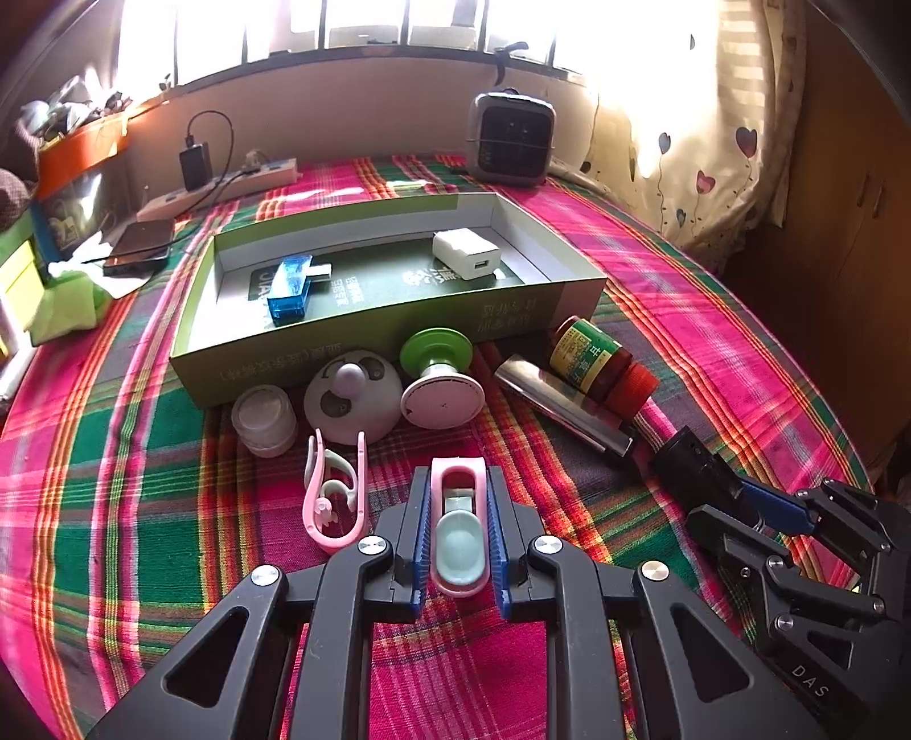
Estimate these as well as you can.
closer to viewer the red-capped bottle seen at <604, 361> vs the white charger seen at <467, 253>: the red-capped bottle
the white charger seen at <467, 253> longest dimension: 5 centimeters
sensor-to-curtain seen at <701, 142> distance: 42 centimeters
